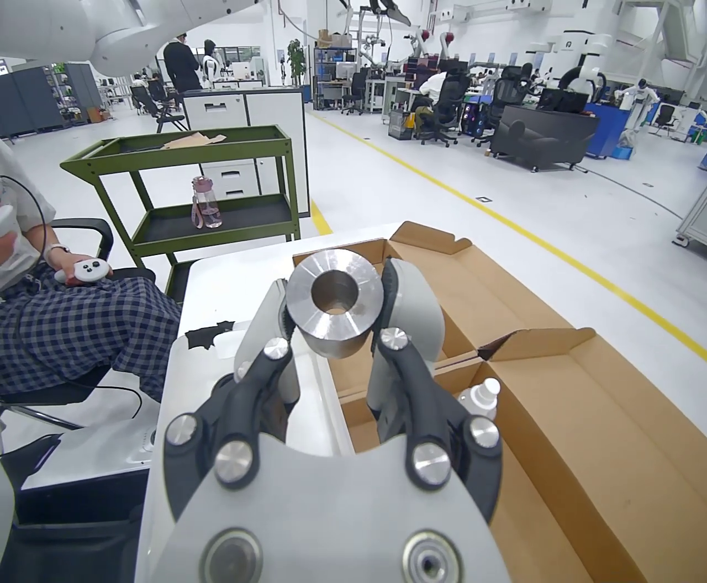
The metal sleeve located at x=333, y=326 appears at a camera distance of 0.10 m.
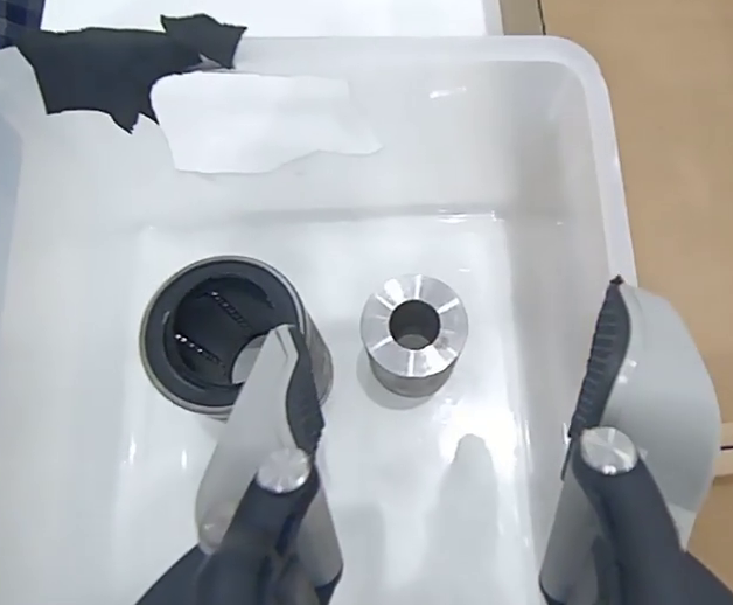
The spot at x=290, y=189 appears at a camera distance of 0.25 m.
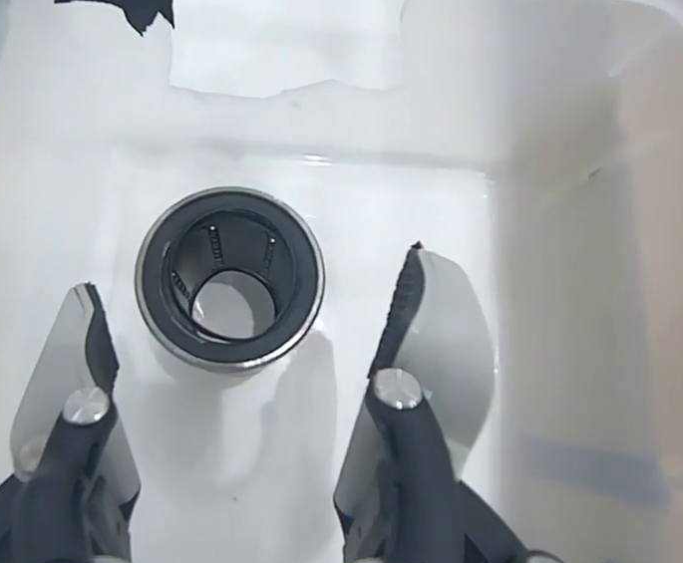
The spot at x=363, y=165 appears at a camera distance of 0.22 m.
